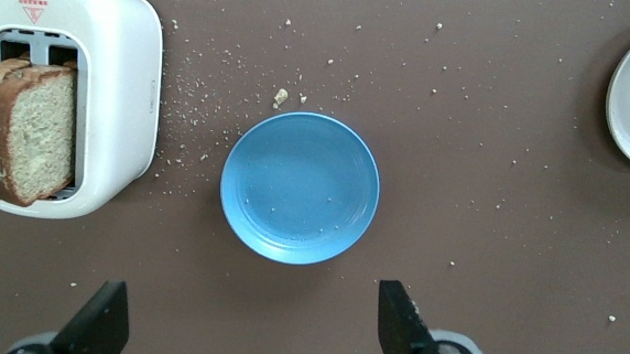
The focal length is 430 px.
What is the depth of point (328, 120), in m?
0.519
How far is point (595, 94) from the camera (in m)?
0.541
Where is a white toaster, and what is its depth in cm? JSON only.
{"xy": [123, 79], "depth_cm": 39.9}
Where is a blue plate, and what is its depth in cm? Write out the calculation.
Pixel: (301, 188)
Edges: (220, 188), (380, 188)
Apparent size = 380 − 220 = 160 px
True size ≈ 19.9 cm
Distance from the camera = focal length × true size ÷ apparent size = 430 × 19.9 ÷ 160 = 53.5 cm
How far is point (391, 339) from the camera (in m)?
0.131
